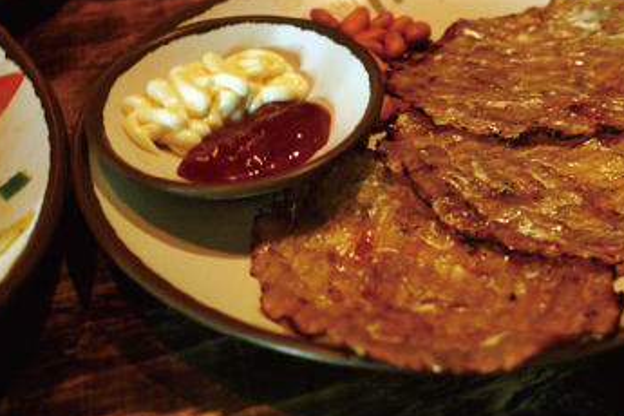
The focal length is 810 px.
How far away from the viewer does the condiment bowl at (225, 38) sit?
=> 318 mm.
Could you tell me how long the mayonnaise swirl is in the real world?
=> 64 mm.
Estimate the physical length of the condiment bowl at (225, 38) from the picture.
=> 111 mm.
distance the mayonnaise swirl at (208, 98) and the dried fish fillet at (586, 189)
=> 137 mm.
